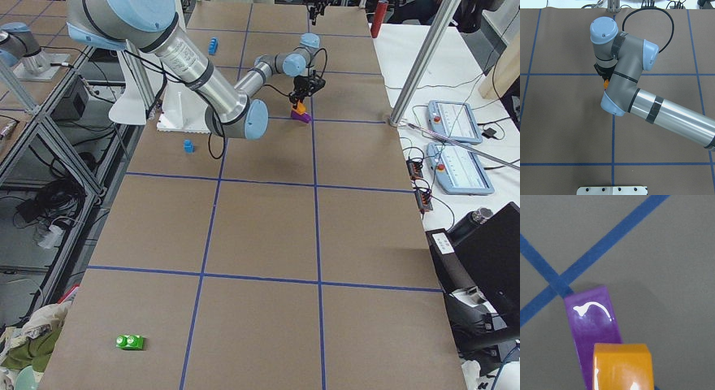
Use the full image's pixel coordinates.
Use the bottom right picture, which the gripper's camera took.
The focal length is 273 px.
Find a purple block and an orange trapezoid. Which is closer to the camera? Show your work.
Purple block: pixel (592, 323), depth ≈ 19.1 cm
Orange trapezoid: pixel (623, 378), depth ≈ 13.9 cm
Comparison: 13.9 < 19.1
Closer: orange trapezoid
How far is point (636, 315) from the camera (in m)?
0.21
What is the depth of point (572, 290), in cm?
20.8
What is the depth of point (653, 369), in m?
0.21
